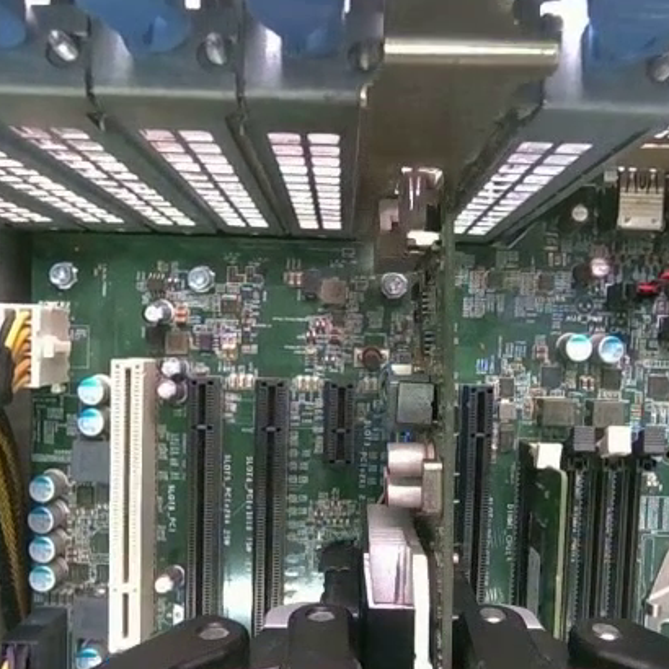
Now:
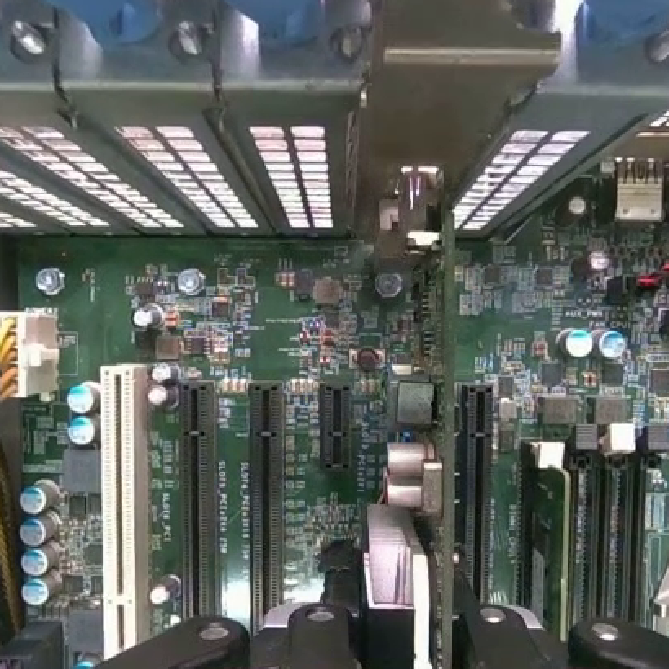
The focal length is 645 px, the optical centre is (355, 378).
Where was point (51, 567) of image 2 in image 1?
[58, 554]
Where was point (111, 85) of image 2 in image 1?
[140, 92]
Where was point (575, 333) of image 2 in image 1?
[575, 338]
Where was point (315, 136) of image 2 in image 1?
[330, 142]
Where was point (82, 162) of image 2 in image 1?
[103, 162]
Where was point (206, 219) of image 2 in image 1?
[218, 218]
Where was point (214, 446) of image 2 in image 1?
[220, 440]
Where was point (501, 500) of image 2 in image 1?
[499, 499]
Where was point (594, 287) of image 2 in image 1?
[595, 293]
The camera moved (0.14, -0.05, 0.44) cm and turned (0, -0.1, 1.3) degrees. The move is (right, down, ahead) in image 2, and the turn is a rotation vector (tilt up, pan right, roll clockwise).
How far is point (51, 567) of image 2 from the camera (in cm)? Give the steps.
In image 1: (58, 554)
Lens distortion: small
With the camera's turn undone = (58, 554) rotated by (0, 0.1, -1.3) degrees = (63, 561)
Parallax in x = 63 - 51 = 12 px
Pixels from centre = 63 - 355 = -292 px
Depth = (focal length · move right - pixels from centre · move ahead) / parallax = (645 · 0.14 - (-292) · 0.44) / 12 = (90.3 - (-128.48)) / 12 = 218.78 / 12 = 18.2 cm
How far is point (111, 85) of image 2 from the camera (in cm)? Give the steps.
In image 1: (140, 92)
Lens distortion: small
With the camera's turn undone = (140, 92) rotated by (0, 0.1, -1.3) degrees = (135, 97)
Parallax in x = 135 - 111 = 24 px
Pixels from centre = 135 - 355 = -220 px
Depth = (focal length · move right - pixels from centre · move ahead) / parallax = (645 · 0.14 - (-220) · 0.44) / 24 = (90.3 - (-96.8)) / 24 = 187.1 / 24 = 7.8 cm
